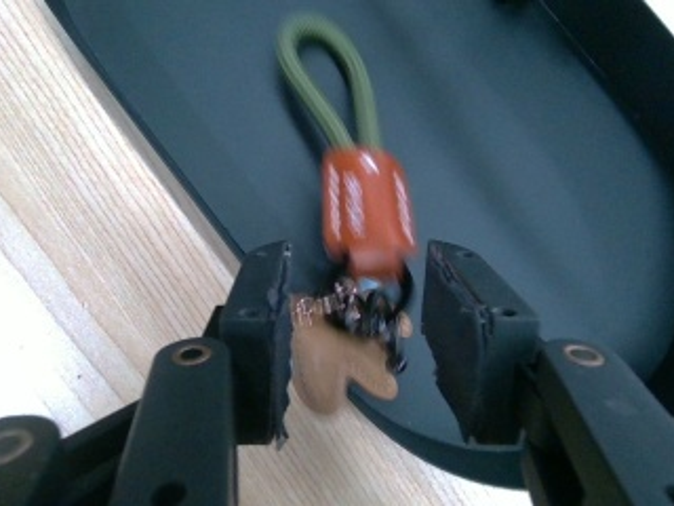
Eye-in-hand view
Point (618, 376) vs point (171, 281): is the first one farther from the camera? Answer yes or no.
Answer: No.
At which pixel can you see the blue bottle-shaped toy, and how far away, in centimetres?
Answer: I'd need a view that shows the blue bottle-shaped toy, and this one doesn't.
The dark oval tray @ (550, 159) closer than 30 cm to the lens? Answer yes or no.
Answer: Yes.
